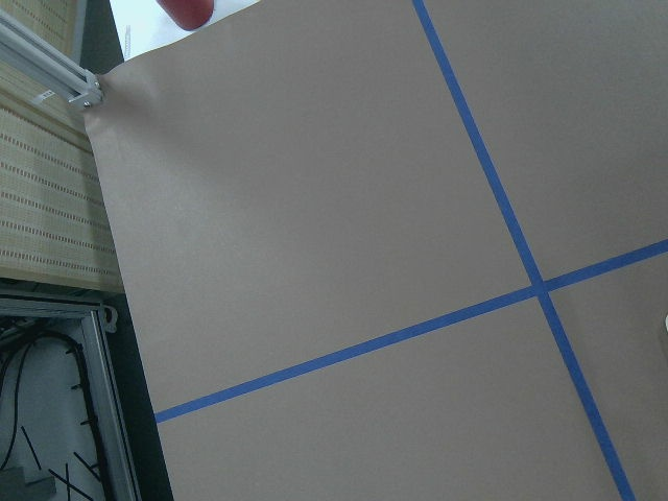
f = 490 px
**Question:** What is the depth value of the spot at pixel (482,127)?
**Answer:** 18.3 in

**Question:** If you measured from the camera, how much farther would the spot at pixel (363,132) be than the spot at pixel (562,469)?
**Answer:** 3.5 in

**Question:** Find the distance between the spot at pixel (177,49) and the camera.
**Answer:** 22.0 in

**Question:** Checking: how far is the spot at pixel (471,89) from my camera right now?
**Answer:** 18.7 in

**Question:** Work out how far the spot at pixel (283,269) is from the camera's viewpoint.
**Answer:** 19.2 in

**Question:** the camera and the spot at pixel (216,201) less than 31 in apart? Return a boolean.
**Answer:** true

